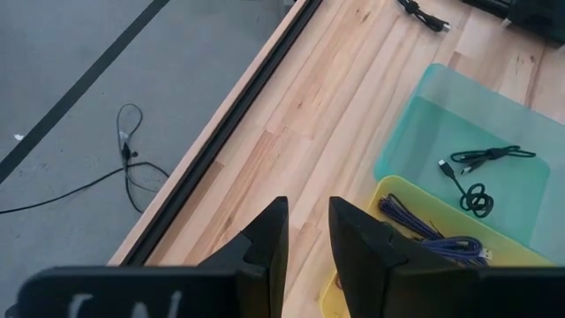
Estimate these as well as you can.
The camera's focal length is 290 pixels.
### Holding the gripper in place, would the yellow bin at 454,223 need a rightward shift to come in line with it? Format: JSON
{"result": false}

### Given the location of the translucent teal plastic bin at 460,117, what camera-frame translation (left/right, up/down, forward/back) would bring the yellow bin at 454,223 to it? Measure in mm. A rough figure will do. Positive means right and down and forward. Format: JSON
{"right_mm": 67, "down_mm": -149, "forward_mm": 95}

